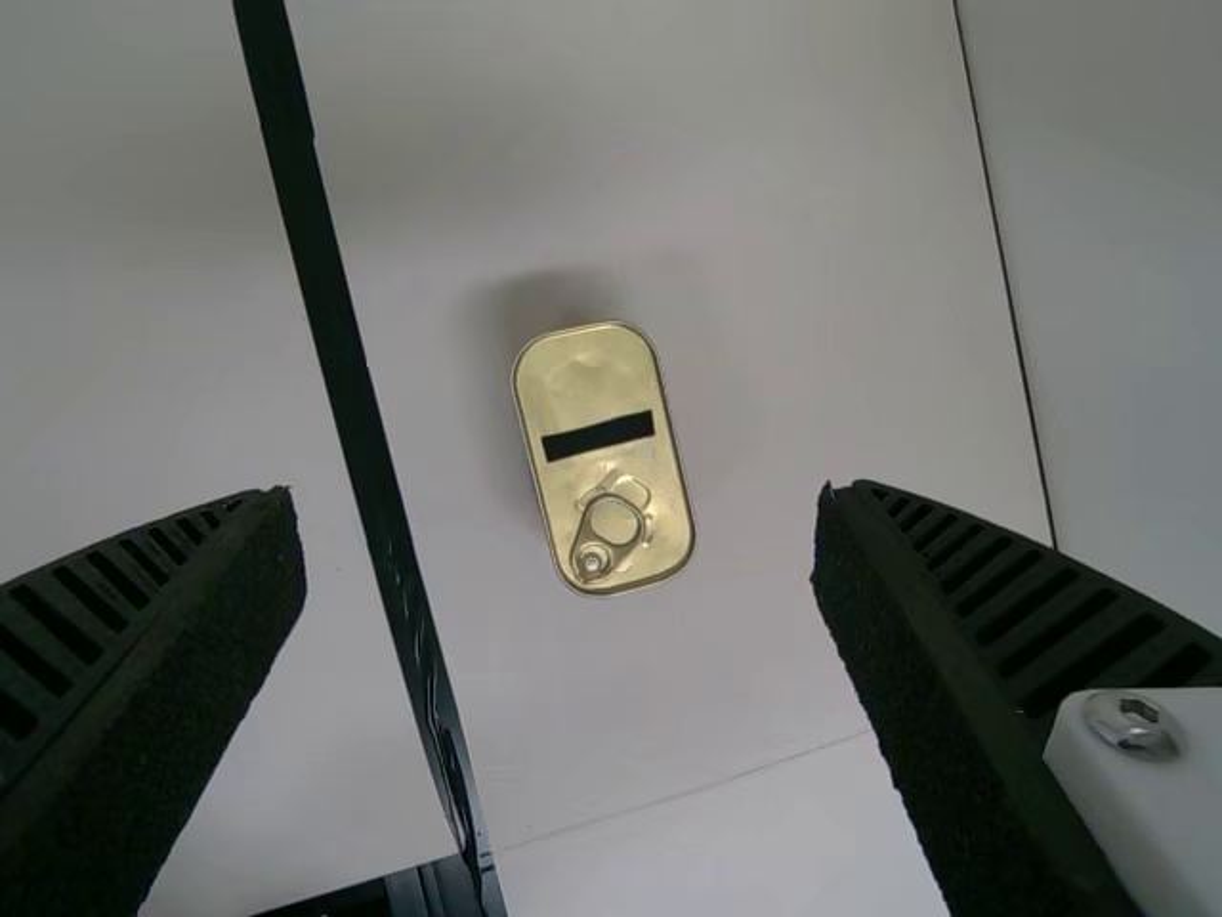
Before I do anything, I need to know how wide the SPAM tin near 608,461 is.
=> around 5.5 cm
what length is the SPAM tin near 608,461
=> around 10.0 cm
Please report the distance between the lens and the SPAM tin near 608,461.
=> around 28.3 cm
